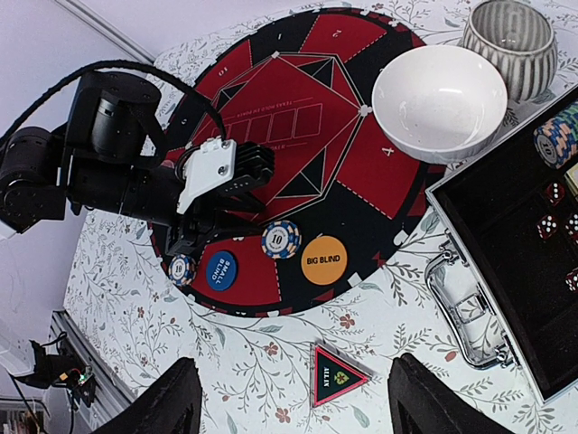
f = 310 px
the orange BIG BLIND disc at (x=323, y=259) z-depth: 29.9 centimetres
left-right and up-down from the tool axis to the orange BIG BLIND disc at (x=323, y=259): right: 3.2 centimetres, then down: 7.9 centimetres
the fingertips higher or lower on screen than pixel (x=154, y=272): lower
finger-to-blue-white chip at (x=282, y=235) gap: 23.2 centimetres
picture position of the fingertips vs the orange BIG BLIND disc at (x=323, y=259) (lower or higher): lower
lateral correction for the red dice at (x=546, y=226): right
